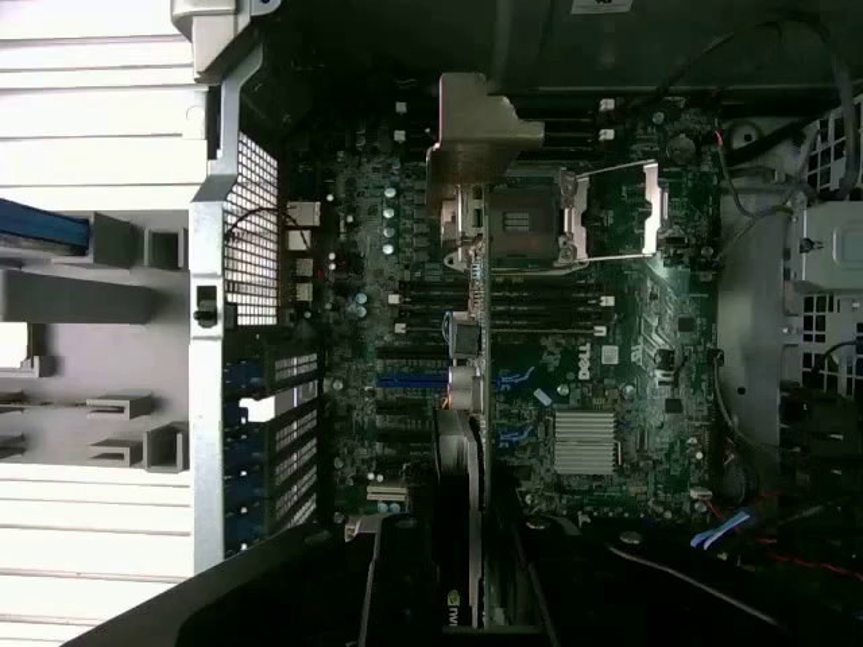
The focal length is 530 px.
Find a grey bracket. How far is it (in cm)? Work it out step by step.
Position in the image: (166, 444)
Endpoints: (165, 426), (165, 472)
Span in the image = 472 - 426 = 46 px
Actual span ~ 3.4 cm
Distance = focal length * actual span / span in the image = 530 * 3.4 / 46 = 39.2 cm
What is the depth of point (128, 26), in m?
0.43
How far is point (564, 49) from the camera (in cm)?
31.9
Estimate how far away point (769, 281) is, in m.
0.38
